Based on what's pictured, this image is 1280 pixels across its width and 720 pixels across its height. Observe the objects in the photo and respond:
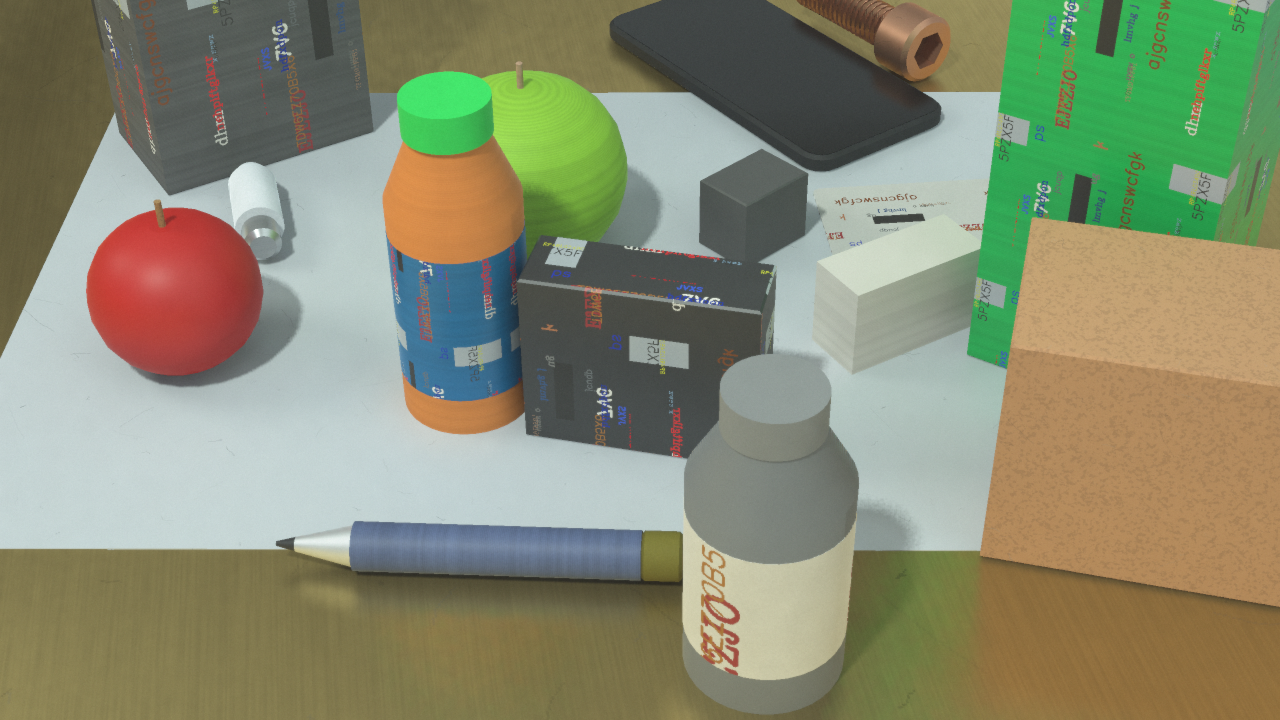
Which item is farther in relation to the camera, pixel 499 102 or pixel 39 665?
pixel 499 102

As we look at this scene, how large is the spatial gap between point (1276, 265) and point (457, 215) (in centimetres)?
25.5

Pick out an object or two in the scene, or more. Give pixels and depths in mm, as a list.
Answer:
- box (635, 341): 597 mm
- phone (778, 78): 812 mm

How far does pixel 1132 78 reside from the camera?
57.0cm

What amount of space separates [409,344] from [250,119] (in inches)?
7.34

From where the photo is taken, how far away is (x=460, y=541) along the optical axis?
1.874 ft

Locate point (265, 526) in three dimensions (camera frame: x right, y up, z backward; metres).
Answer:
(-0.123, -0.055, -0.599)

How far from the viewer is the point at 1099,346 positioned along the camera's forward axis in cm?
53.1

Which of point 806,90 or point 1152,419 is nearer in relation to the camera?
point 1152,419

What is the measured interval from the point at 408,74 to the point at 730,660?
0.402 m

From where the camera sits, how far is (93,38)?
86.5 cm

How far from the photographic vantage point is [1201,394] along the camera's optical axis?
0.525 meters

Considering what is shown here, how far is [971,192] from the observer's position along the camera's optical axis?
2.466 feet

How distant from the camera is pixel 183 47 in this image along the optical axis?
723 mm

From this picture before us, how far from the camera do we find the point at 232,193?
73.1cm

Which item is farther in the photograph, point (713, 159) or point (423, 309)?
point (713, 159)

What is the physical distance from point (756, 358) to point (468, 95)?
0.468 ft

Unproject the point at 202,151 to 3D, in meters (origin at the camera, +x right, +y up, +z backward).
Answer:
(-0.180, 0.086, -0.753)
